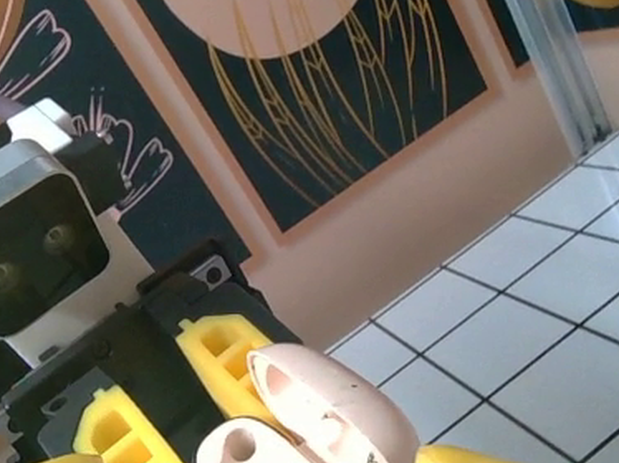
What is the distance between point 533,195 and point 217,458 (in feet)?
2.258

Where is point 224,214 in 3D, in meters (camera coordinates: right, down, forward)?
(-0.096, -0.019, 0.726)

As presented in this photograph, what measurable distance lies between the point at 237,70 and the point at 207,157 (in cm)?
9.9

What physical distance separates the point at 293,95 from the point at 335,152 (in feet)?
0.271

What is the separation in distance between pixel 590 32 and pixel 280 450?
76.9 centimetres

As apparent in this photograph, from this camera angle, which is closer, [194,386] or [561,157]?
[194,386]

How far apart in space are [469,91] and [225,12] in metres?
0.310

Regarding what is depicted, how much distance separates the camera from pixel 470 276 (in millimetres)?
696

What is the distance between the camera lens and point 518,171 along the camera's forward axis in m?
0.849

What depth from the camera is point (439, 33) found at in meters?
0.780

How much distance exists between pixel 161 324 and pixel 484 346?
17.80 inches

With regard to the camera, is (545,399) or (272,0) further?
(272,0)

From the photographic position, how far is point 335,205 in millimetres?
771

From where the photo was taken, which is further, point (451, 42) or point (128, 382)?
point (451, 42)

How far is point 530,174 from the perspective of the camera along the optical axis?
85.5 centimetres

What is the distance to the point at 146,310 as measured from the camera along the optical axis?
196 millimetres

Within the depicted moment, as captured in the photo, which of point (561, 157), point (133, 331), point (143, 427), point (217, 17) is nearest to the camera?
point (143, 427)

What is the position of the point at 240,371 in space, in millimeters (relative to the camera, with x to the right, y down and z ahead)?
(-19, 38, 176)

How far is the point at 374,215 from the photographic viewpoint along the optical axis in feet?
2.592

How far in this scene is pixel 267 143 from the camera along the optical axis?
0.729 m

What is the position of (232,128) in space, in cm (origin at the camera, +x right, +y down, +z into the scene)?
(-8.5, -11.3, 71.2)

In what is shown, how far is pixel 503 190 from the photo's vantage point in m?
0.845

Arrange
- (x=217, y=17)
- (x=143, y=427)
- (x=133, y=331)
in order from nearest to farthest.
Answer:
(x=143, y=427)
(x=133, y=331)
(x=217, y=17)
